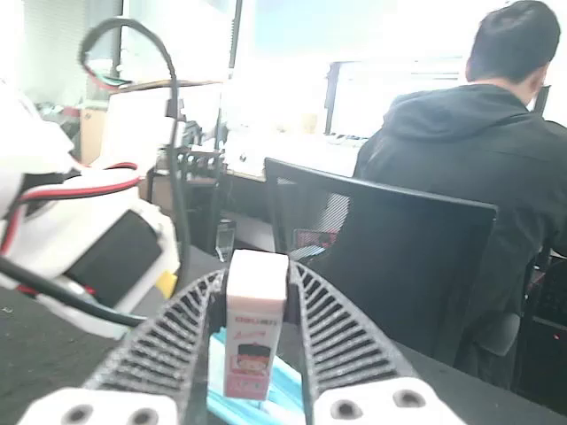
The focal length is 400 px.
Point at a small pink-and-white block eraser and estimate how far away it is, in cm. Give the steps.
Position in the image: (254, 341)
Edges: (226, 322), (280, 328)
Apparent size = sqrt((280 - 226)^2 + (328 - 322)^2) = 54 px
Physical size ≈ 1.8 cm
Depth = focal length * physical size / apparent size = 400 * 1.8 / 54 = 13.3 cm
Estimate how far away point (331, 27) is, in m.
2.451
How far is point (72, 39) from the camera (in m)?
2.571
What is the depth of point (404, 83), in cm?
220.2
